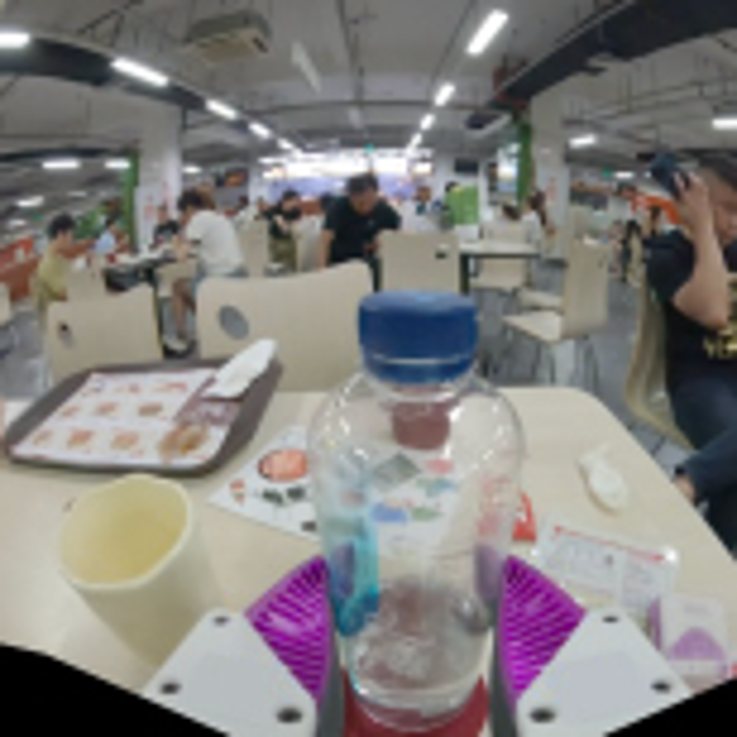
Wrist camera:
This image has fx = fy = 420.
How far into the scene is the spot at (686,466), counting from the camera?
about 689mm
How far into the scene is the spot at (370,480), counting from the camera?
about 83mm
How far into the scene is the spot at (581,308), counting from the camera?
about 1665mm
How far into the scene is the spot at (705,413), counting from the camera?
about 813mm
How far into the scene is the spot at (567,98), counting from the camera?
about 5143mm
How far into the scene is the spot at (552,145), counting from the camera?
about 5724mm
